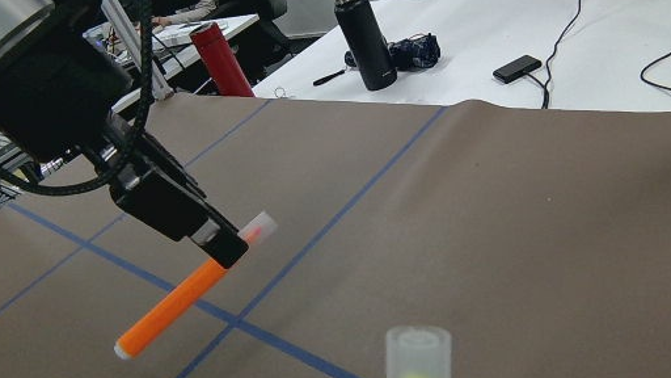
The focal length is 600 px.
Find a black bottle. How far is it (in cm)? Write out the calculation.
Location: (353, 8)
Endpoints: (347, 39), (378, 25)
Apparent size = √((378 - 347)² + (39 - 25)²) = 34 px
Real size ≈ 6.1 cm
Distance from the camera = focal length · real size / apparent size = 600 · 6.1 / 34 = 107.6 cm
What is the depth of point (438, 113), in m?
0.710
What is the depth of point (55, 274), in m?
0.716
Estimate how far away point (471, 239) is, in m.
0.512
